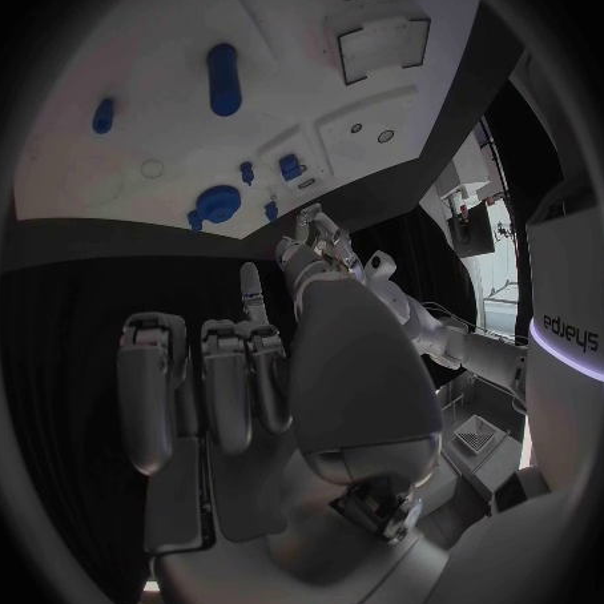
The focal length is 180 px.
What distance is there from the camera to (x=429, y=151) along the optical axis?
22.4cm

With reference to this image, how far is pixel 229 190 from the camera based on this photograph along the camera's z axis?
0.643 ft

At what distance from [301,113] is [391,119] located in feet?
0.34

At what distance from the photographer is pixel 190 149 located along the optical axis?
0.396ft

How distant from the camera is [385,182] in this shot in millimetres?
327

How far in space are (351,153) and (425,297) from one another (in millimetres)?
1308

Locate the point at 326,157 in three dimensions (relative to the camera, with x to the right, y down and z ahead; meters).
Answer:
(0.033, -0.150, 0.202)

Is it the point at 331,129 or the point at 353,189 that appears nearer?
the point at 331,129

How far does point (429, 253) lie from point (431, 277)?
0.15m

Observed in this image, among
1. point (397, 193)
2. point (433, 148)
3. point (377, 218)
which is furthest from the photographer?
point (377, 218)

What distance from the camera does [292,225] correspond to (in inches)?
16.67

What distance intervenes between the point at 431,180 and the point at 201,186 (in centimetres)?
50.3

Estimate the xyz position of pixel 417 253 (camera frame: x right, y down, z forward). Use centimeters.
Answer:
(88.4, -29.8, 118.8)

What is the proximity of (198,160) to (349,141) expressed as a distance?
168mm

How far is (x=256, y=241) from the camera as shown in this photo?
0.45 metres

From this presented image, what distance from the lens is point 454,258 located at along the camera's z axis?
1.13 metres

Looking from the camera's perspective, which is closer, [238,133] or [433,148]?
[238,133]

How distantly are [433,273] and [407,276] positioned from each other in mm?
228

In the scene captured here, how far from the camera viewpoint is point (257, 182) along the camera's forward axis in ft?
0.71

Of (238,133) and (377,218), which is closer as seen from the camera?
(238,133)

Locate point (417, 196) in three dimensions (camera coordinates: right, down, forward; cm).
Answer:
(35.3, -25.8, 44.4)

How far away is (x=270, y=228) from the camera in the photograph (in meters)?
0.40

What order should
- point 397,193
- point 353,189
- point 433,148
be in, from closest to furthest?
point 433,148, point 353,189, point 397,193
